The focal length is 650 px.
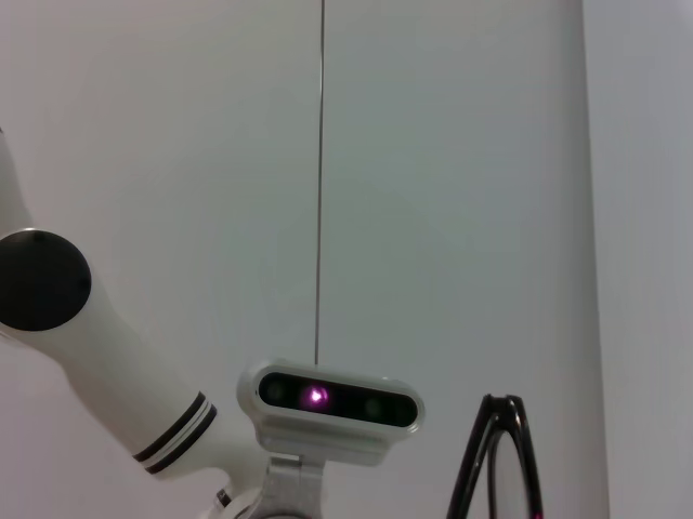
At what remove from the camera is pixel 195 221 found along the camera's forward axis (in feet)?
2.606

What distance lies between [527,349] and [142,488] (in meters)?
0.505

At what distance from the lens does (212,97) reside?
0.806 meters

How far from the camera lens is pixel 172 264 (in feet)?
2.584

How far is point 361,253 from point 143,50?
360 millimetres

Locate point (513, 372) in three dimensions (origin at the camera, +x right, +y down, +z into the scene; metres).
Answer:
(0.209, 0.146, 0.862)

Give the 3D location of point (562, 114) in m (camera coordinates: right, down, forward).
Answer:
(0.278, -0.196, 0.879)

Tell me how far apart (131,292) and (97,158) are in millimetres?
163

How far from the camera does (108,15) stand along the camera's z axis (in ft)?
2.593

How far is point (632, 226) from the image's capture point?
2.708ft

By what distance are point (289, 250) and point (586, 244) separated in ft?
1.283

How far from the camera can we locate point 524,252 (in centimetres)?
86.8

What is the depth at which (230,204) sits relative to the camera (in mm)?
802

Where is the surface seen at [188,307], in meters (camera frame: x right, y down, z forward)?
(-0.198, 0.056, 0.789)

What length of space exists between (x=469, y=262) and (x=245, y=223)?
29.2 cm

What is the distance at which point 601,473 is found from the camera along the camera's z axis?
0.876m

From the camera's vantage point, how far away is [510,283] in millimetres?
864

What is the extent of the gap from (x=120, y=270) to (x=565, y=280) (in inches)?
22.20
